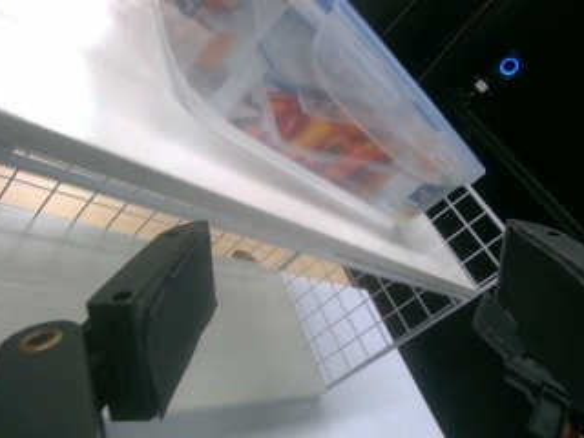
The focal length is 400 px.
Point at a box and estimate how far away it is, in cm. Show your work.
Position in the image: (287, 62)
Opposite edges: (255, 143), (378, 40)
Apparent size = √((378 − 255)² + (143 − 40)²) = 160 px
Actual size ≈ 6.4 cm
Depth = focal length × actual size / apparent size = 400 × 6.4 / 160 = 16.0 cm
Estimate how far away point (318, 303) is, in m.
0.519
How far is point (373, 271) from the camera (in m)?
0.228
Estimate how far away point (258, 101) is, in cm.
15.5
